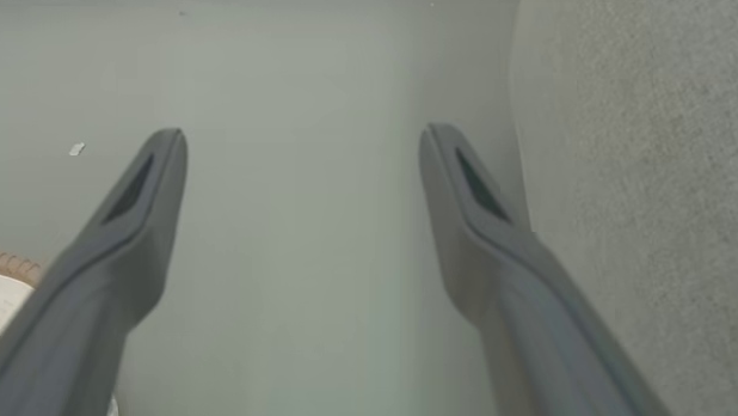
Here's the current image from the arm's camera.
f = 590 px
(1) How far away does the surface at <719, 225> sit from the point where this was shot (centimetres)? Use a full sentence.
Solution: Seen from the camera, the surface at <719, 225> lies at a depth of 18.9 centimetres.
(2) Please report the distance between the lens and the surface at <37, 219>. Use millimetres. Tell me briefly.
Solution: The surface at <37, 219> is at a depth of 477 millimetres.
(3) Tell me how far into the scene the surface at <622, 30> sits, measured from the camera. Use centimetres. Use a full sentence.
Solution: Looking through the camera, the surface at <622, 30> is about 24.6 centimetres away.
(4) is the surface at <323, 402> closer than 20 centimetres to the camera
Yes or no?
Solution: No
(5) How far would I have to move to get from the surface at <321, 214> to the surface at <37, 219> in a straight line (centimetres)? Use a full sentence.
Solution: In the real scene, the surface at <321, 214> and the surface at <37, 219> are separated by 24.5 centimetres, point to point.
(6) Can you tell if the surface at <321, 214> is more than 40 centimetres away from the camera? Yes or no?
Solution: Yes
